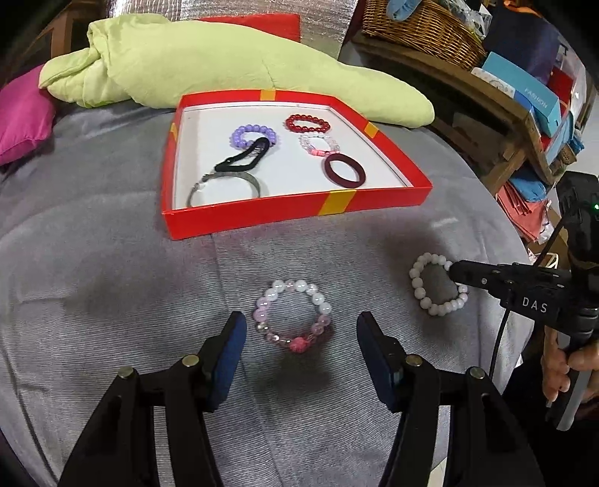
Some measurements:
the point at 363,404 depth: 12 cm
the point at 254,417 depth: 10 cm
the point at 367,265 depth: 17 cm
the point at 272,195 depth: 20 cm
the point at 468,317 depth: 17 cm
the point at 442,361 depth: 14 cm
